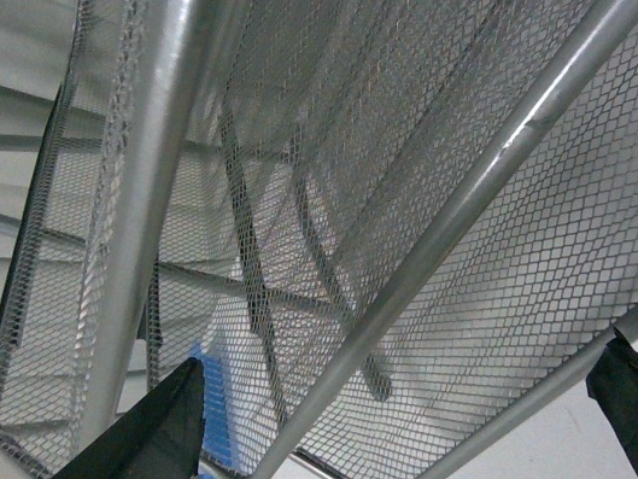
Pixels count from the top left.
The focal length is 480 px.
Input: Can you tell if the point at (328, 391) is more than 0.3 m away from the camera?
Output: No
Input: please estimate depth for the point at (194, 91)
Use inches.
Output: 3.3 in
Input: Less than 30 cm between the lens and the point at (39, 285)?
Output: Yes
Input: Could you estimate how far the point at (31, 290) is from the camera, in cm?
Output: 22.1 cm
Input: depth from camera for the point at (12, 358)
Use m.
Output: 0.198 m
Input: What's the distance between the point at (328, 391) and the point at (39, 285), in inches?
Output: 6.3 in
